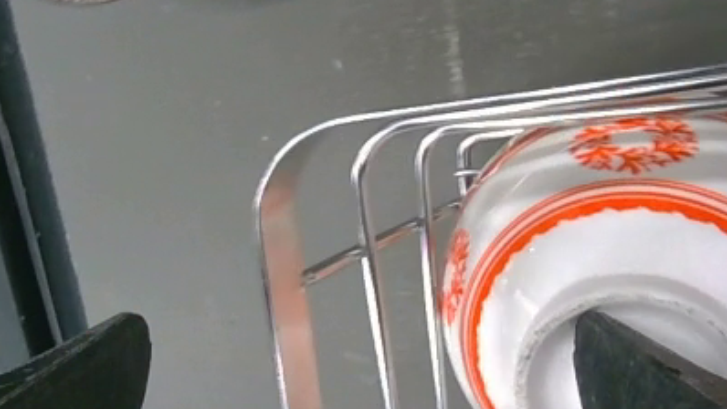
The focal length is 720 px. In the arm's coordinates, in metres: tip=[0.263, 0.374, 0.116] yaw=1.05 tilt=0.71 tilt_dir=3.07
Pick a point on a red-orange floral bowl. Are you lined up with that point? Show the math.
Red-orange floral bowl: at (662, 283)
Where the gripper would land if it went straight down: (467, 227)
Gap right in the image ≈ 0.059 m
Gap up in the image ≈ 0.012 m, ignoring height (the point only appears below the landing spot because of the viewpoint)
Image right, in the arm's axes = (cos(yaw), sin(yaw)) = (cos(1.05), sin(1.05)) = (0.498, 0.867)
Image up, in the arm's axes = (-sin(yaw), cos(yaw)) = (-0.867, 0.498)
Move = gap right × image right + gap up × image up = 0.059 × (0.498, 0.867) + 0.012 × (-0.867, 0.498) = (0.019, 0.057) m
Target = tip + move = (0.263, 0.374) + (0.019, 0.057) = (0.282, 0.431) m
Length of the move = √(0.019² + 0.057²) = 0.060 m
Lined up (within 0.02 m)? 0.060 ≥ 0.02, so no
